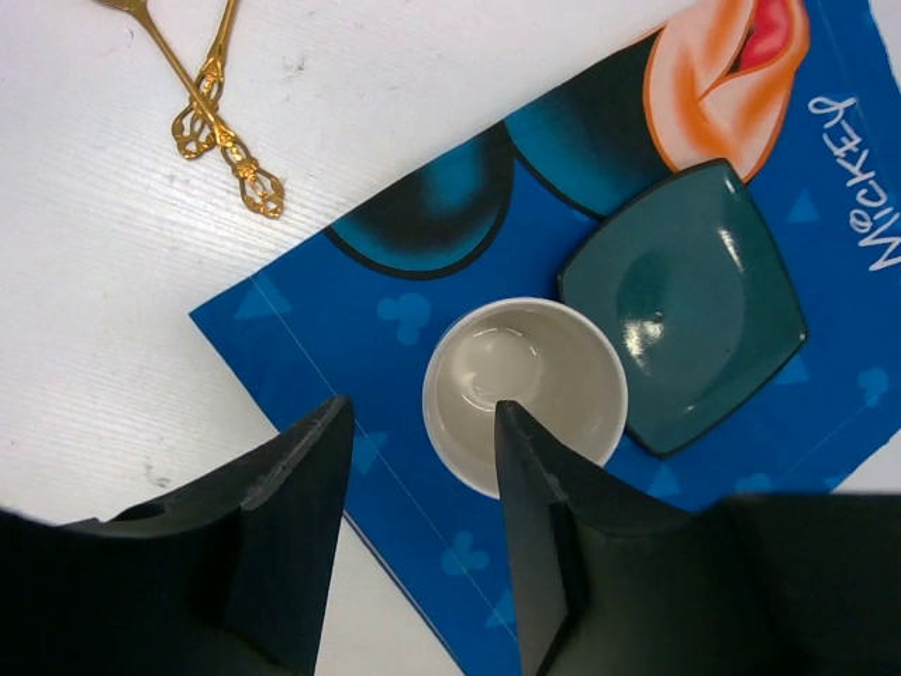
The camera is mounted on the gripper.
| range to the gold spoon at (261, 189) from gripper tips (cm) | 25 |
